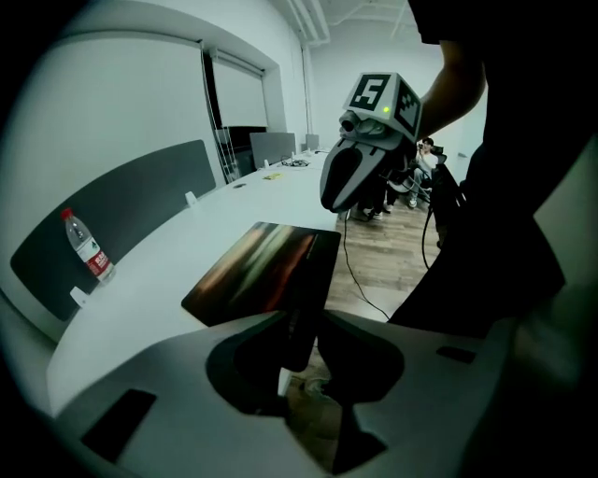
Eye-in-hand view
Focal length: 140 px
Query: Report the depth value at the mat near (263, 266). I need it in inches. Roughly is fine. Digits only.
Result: 9
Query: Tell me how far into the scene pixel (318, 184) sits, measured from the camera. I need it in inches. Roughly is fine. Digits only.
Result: 22
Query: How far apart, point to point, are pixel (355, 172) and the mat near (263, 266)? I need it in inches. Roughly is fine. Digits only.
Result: 8
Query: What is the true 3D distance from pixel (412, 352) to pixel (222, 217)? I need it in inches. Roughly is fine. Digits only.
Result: 19
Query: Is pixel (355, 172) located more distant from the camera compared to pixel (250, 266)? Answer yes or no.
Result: no
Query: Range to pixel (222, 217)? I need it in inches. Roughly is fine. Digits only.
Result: 16
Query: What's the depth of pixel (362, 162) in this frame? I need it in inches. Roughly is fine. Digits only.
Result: 6
